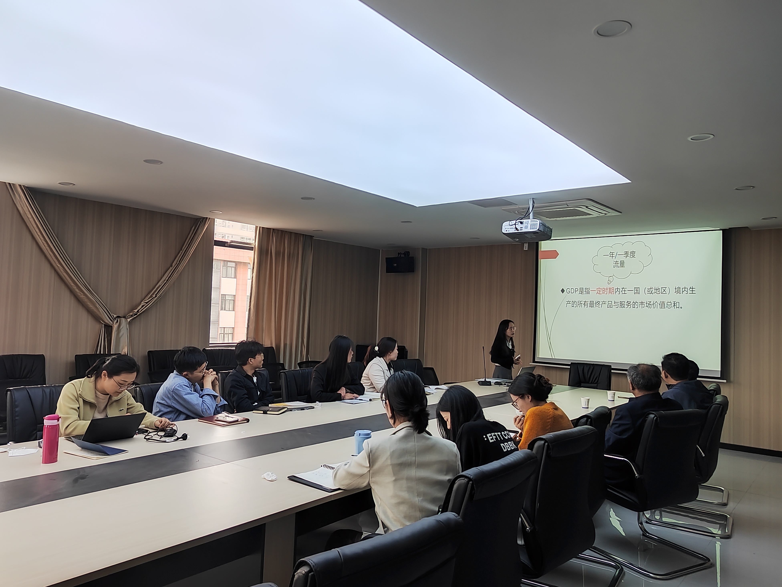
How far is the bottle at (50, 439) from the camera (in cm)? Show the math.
Edges: (51, 414), (49, 463)
True size ≈ 23.2 cm
Size in pixels = √((51 − 49)² + (463 − 414)²) = 49 px
Focal length ≈ 560 px
Distance from the camera = focal length × true size ÷ size in pixels = 560 × 23.2 ÷ 49 = 265.1 cm
